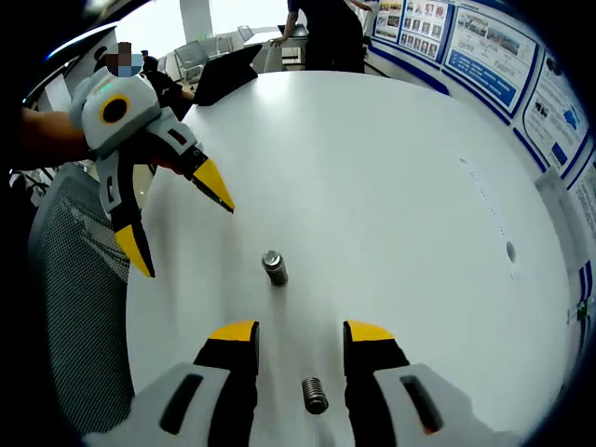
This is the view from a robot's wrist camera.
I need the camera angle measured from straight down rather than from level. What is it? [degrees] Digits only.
30
